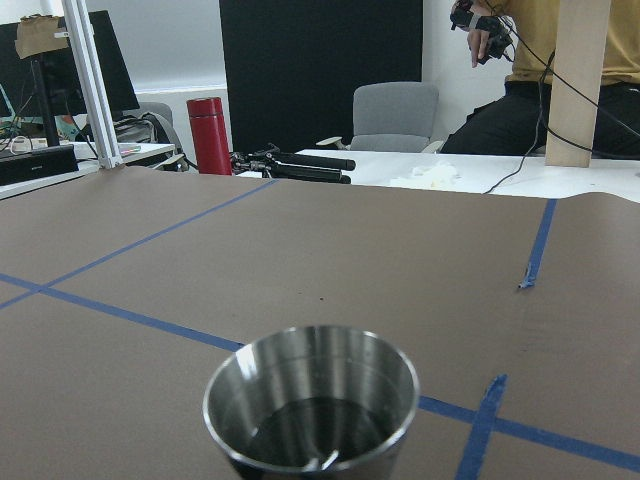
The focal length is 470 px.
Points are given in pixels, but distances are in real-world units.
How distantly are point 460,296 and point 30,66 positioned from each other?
5.889ft

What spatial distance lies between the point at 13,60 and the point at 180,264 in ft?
5.33

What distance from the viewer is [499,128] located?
4.297ft

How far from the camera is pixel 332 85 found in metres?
2.50

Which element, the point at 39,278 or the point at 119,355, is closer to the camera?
the point at 119,355

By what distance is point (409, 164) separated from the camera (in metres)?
1.22

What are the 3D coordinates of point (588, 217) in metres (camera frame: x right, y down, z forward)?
(0.285, -0.027, 0.494)

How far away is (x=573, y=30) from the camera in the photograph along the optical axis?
0.98 m

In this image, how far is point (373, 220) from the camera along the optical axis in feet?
1.78

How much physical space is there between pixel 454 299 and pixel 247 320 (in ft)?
0.53

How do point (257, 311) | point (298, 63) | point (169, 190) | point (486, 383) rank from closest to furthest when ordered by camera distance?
point (486, 383)
point (257, 311)
point (169, 190)
point (298, 63)

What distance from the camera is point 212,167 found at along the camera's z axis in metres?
0.88

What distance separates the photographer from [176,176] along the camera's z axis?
2.685 ft

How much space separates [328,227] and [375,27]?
2.09 m

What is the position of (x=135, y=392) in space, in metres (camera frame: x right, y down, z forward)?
(-0.115, 0.093, 0.289)

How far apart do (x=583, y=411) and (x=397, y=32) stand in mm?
2334

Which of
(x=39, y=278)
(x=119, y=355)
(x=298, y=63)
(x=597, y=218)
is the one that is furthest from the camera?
(x=298, y=63)

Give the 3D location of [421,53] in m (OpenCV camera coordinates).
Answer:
(0.496, -0.930, 2.285)

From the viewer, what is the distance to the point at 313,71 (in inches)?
99.39

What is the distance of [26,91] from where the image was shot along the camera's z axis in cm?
166.3

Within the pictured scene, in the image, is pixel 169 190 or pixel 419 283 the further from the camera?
pixel 169 190

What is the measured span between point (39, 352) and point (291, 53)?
8.119 ft

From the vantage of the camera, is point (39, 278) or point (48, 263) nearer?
point (39, 278)
